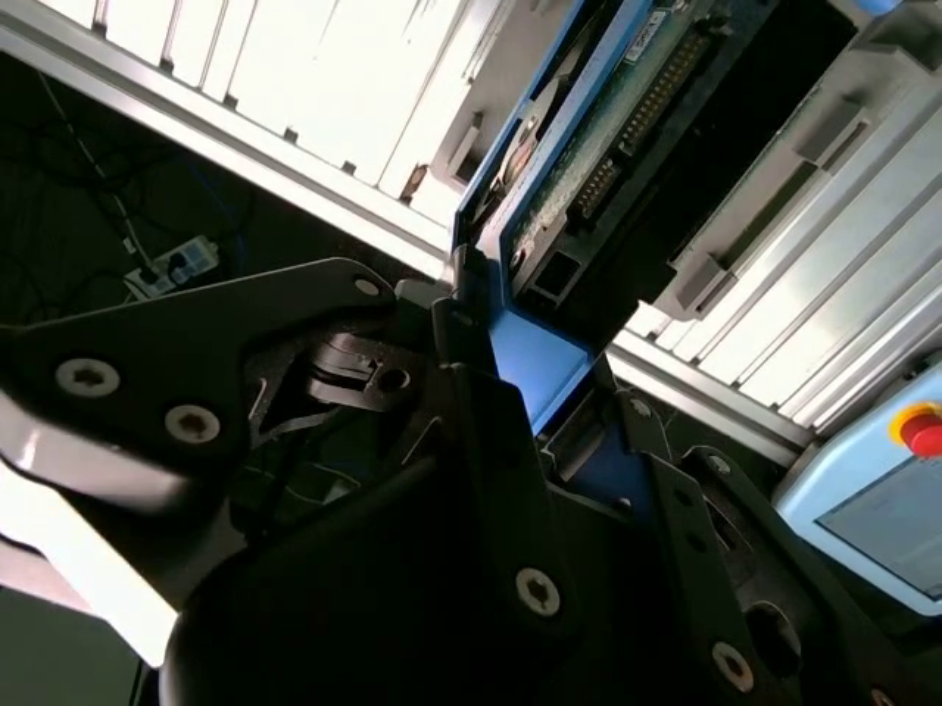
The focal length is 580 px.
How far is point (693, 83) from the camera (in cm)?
10.3
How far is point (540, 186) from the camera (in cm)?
15.1
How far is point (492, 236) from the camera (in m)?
0.166
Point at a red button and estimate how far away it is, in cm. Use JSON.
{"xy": [920, 433], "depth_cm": 38.4}
